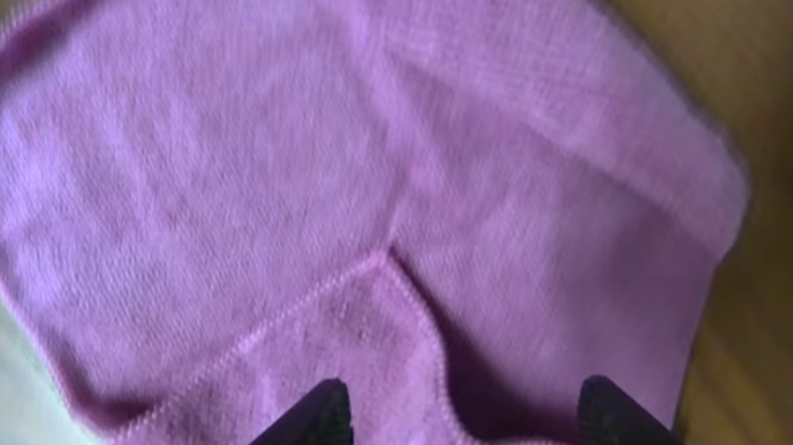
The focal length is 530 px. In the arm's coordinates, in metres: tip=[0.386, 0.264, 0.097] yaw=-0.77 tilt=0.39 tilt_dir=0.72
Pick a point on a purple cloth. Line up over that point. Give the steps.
Purple cloth: at (330, 159)
Where the gripper would land: (450, 305)
Error right in the image ~ -0.045 m
Error up in the image ~ 0.055 m
Image right, in the arm's axes = (cos(yaw), sin(yaw)) = (cos(-0.77), sin(-0.77)) = (0.718, -0.696)
Image up, in the arm's axes = (-sin(yaw), cos(yaw)) = (0.696, 0.718)
Move = error right * image right + error up * image up = -0.045 * (0.718, -0.696) + 0.055 * (0.696, 0.718) = (0.006, 0.071) m
New position = tip + move = (0.386, 0.264) + (0.006, 0.071) = (0.392, 0.335) m
Length of the move = sqrt(0.006**2 + 0.071**2) = 0.071 m
Lined up before moving (within 0.02 m)? 0.071 >= 0.02, so no
